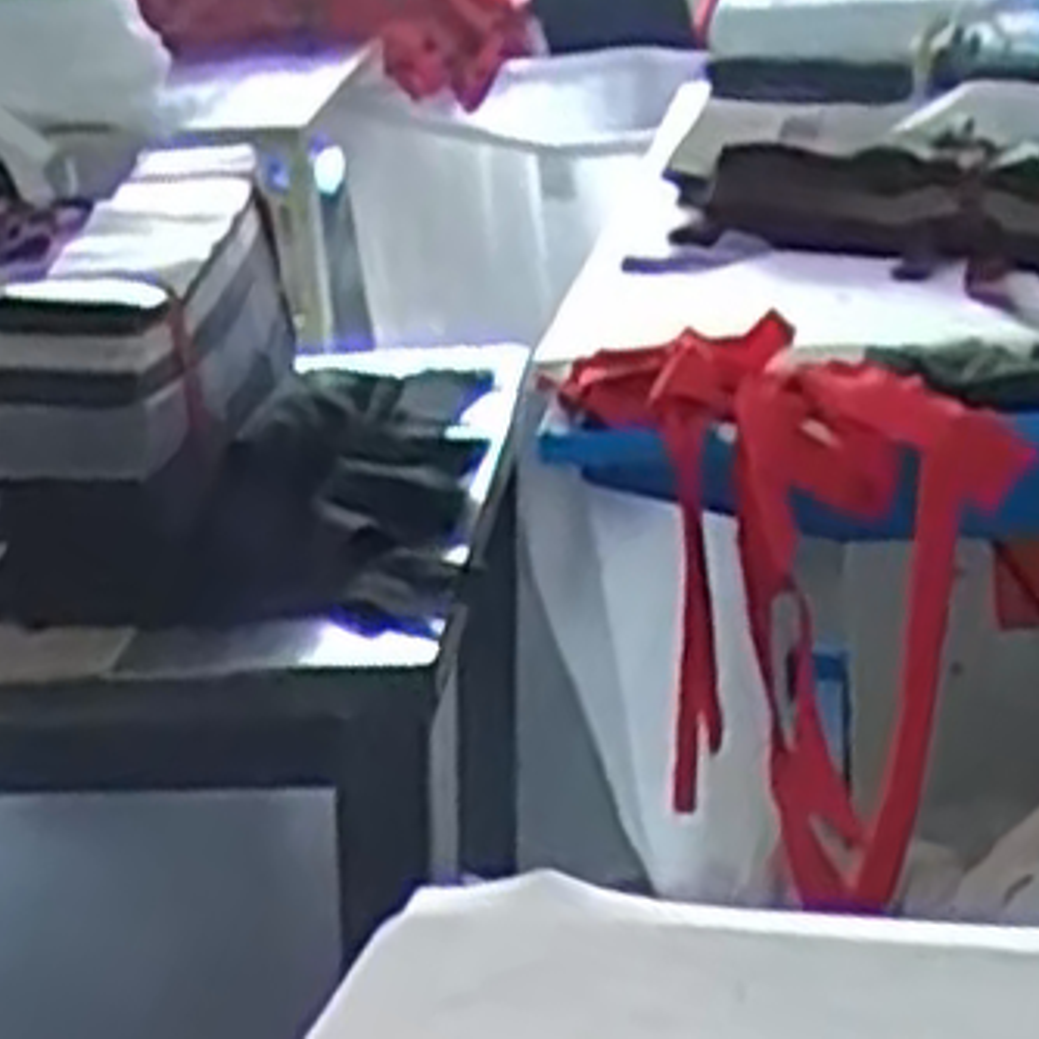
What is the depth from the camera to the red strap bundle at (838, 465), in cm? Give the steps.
Opposite edges: (793, 330), (797, 899)
Actual span across the line of sight ≈ 34.6 cm
Span in pixels = √((797 - 793)² + (899 - 330)²) = 569 px
Focal length ≈ 1910 px
Depth = focal length · actual span / span in pixels = 1910 · 34.6 / 569 = 116.1 cm
